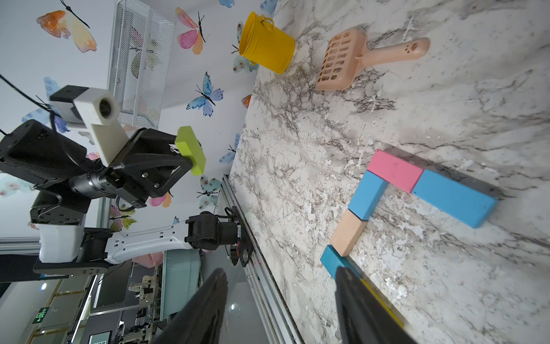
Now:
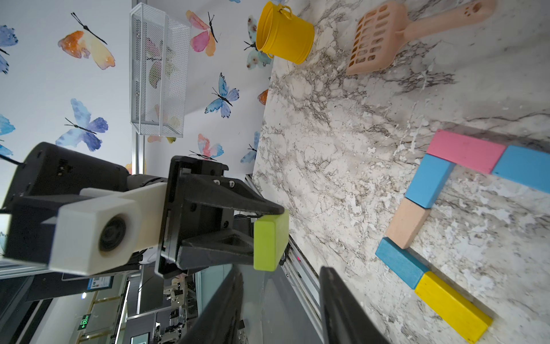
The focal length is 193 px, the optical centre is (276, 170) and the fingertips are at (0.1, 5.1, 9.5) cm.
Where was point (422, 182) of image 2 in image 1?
[361, 196]
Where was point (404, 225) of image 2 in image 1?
[345, 234]
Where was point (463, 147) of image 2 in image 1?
[393, 167]
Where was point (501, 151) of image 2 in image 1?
[419, 174]
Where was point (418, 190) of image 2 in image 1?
[357, 203]
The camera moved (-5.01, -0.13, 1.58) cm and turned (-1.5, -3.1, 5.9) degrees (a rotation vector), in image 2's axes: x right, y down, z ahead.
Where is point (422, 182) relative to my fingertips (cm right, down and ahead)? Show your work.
Match in image 1: (361, 196)
Lens distortion: small
Without the rotation = (361, 196) rotated by (1.5, 3.1, -5.9) degrees = (376, 182)
Parallax in x = 376 - 422 = -46 px
Pixels from centre = 376 - 276 = 100 px
Depth = (focal length * move right - pixels from centre * move ahead) / parallax = (193 * (-5.01) - 100 * 1.58) / (-46) = (-966.93 - 158) / (-46) = -1124.93 / (-46) = 24.5 cm
Right of the camera ~ 18.7 cm
Down from the camera ~ 1.4 cm
From the fingertips = (right, down, depth) - fingertips = (18.7, 1.4, 24.5) - (0.1, 5.1, 9.5) = (18.6, -3.7, 15.0) cm
Between the fingers? no
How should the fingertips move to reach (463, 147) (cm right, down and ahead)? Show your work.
Match in image 1: (393, 167)
Lens distortion: small
Without the rotation = (393, 167) rotated by (1.5, 3.1, -5.9) degrees = (407, 149)
Parallax in x = 407 - 463 = -56 px
Pixels from centre = 407 - 276 = 131 px
Depth = (focal length * move right - pixels from centre * move ahead) / parallax = (193 * (-5.01) - 131 * 1.58) / (-56) = (-966.93 - 206.98) / (-56) = -1173.91 / (-56) = 21.0 cm
Right of the camera = (x - centre x) * depth / focal length = (463 - 276) * 21.0 / 193 = 20.3 cm
Down from the camera = (y - centre y) * depth / focal length = (147 - 170) * 21.0 / 193 = -2.5 cm
From the fingertips = (right, down, depth) - fingertips = (20.3, -2.5, 21.0) - (0.1, 5.1, 9.5) = (20.2, -7.6, 11.5) cm
Between the fingers? no
